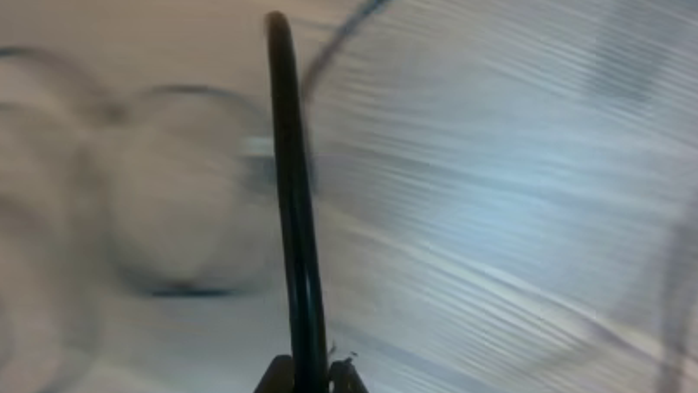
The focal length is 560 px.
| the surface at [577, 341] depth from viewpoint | 37.7 cm |
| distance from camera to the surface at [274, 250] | 38.0 cm |
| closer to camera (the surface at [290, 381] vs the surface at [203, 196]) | The surface at [290, 381] |
